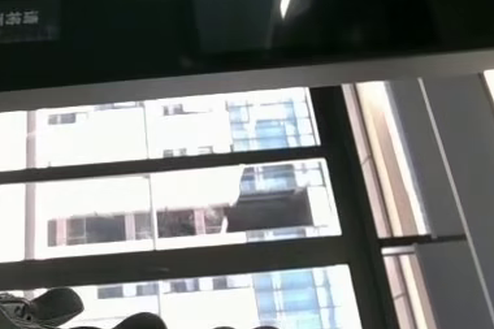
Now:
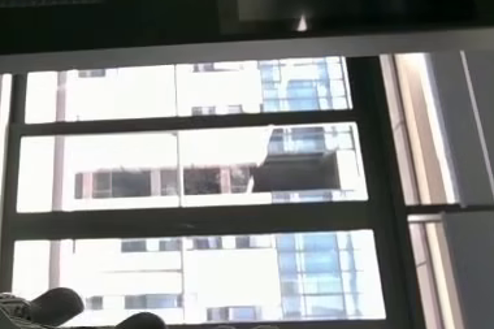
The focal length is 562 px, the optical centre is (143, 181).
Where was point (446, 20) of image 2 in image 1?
[411, 46]
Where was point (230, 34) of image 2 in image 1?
[193, 67]
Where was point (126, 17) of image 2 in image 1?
[84, 53]
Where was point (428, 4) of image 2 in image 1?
[392, 31]
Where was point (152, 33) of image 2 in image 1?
[112, 68]
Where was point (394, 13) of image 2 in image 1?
[359, 41]
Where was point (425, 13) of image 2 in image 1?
[390, 40]
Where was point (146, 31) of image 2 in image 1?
[105, 67]
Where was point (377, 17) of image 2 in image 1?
[342, 45]
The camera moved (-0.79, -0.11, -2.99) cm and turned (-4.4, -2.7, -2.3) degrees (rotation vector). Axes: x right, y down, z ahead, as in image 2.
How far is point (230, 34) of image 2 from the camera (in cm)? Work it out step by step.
Match in image 1: (193, 67)
Lens distortion: small
Corrected for the turn = (193, 67) rotated by (4.4, 2.7, 2.3) degrees = (227, 23)
Shift in y = 23 - 34 = -11 px
Pixels from centre = 23 - 181 = -158 px
Depth = (focal length · move down - pixels from centre · move ahead) / shift = (562 · (-0.11) - (-158) · (-2.99)) / (-11) = (-61.82 - 472.42) / (-11) = -534.24 / (-11) = 48.6 cm
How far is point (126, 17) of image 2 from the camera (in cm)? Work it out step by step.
Match in image 1: (84, 53)
Lens distortion: small
Corrected for the turn = (84, 53) rotated by (4.4, 2.7, 2.3) degrees = (116, 5)
Shift in y = 5 - 17 = -12 px
Pixels from centre = 5 - 181 = -176 px
Depth = (focal length · move down - pixels from centre · move ahead) / shift = (562 · (-0.11) - (-176) · (-2.99)) / (-12) = (-61.82 - 526.24) / (-12) = -588.06 / (-12) = 49.0 cm
